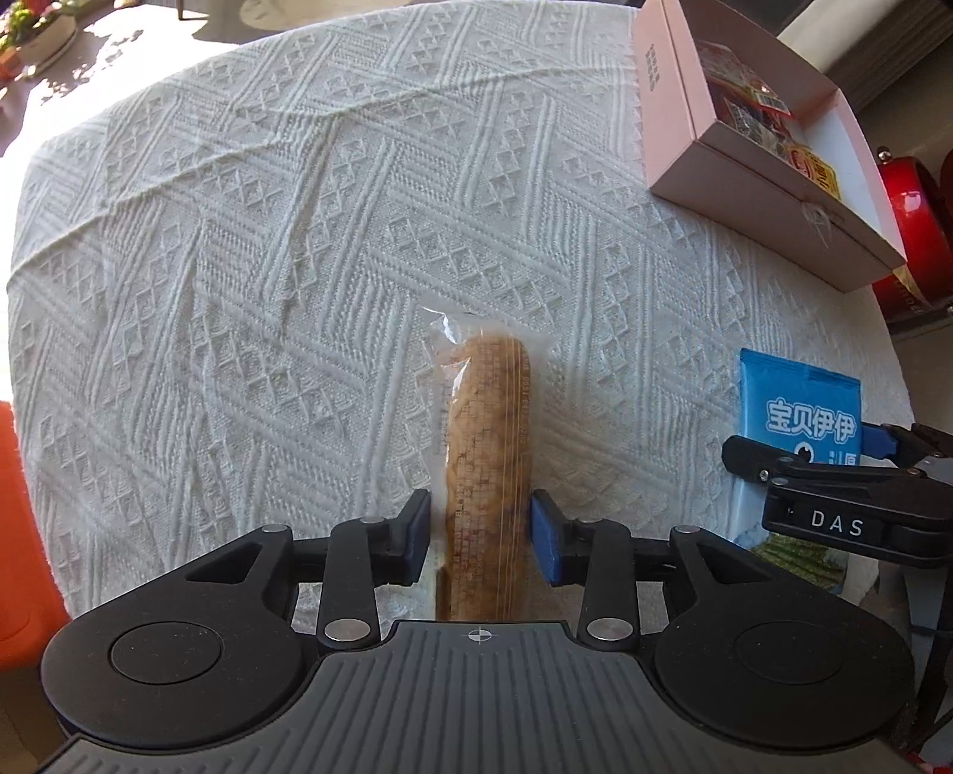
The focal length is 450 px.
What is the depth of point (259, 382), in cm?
16.9
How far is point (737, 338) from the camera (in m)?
0.221
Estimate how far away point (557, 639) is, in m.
0.060
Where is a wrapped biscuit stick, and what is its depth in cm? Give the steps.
Pixel: (489, 452)
Endpoints: (443, 475), (530, 476)
Size in the image = √((530 − 443)² + (476 − 475)²) = 87 px
Actual size ≈ 2.9 cm
Depth = focal length × actual size / size in the image = 450 × 2.9 / 87 = 15.0 cm
